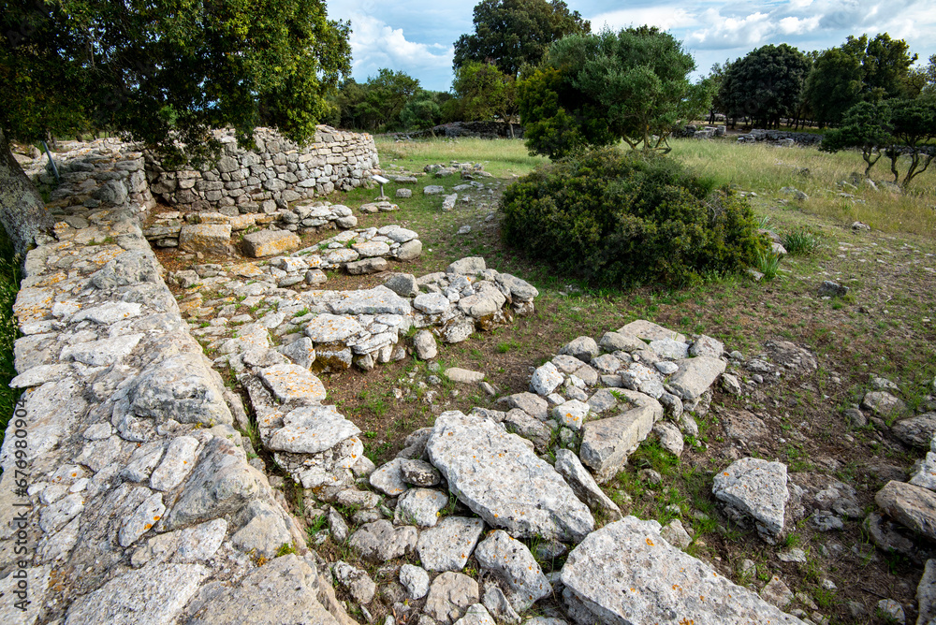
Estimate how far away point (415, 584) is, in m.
3.176
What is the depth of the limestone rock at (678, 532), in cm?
382.8
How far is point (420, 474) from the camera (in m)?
3.930
